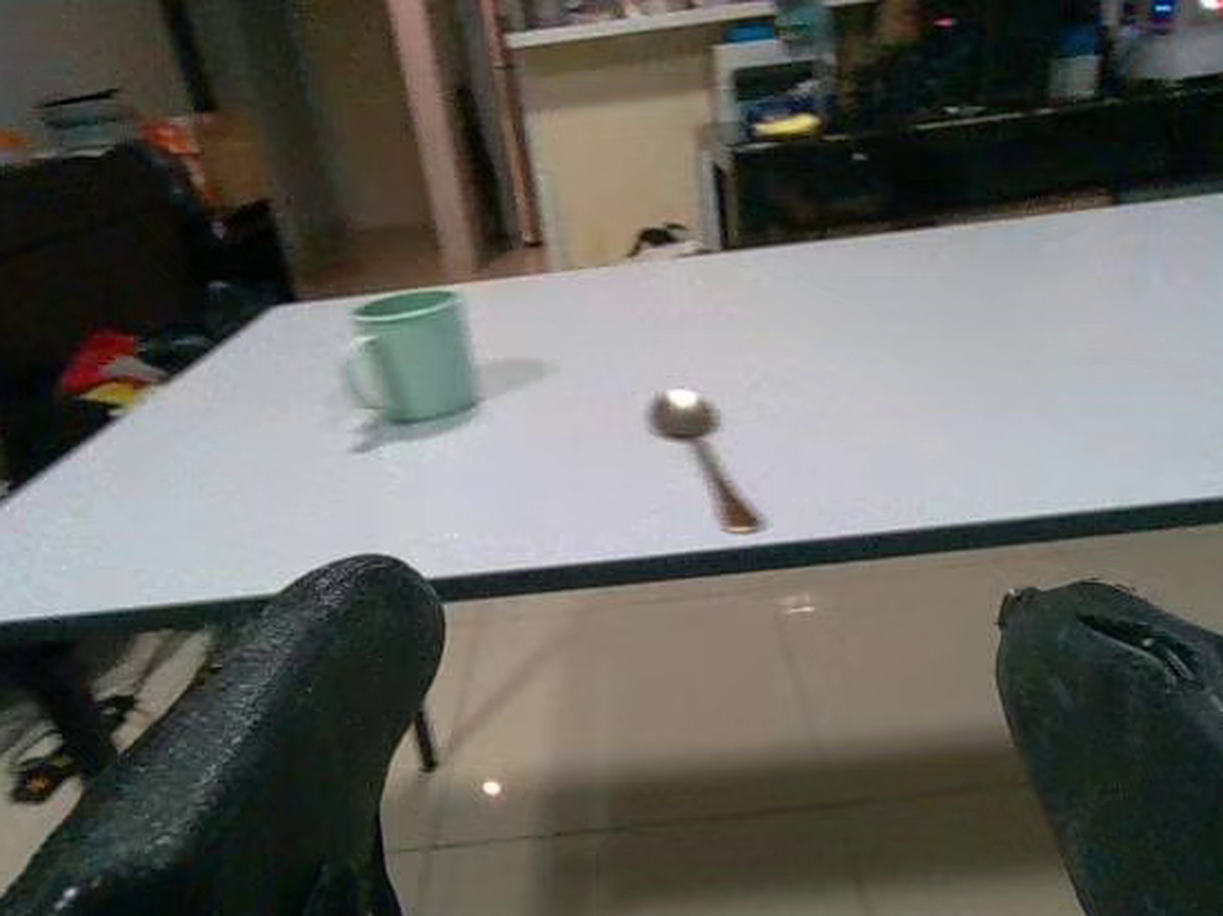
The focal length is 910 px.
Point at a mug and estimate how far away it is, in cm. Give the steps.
Pixel: (414, 356)
Endpoints: (348, 367), (469, 350)
Span in the image = √((469 − 348)² + (367 − 350)²) = 122 px
True span ≈ 8.1 cm
Depth = focal length × true span / span in the image = 910 × 8.1 / 122 = 60.4 cm
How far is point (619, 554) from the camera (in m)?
0.44
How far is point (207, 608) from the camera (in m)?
0.45
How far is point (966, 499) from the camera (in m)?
0.45
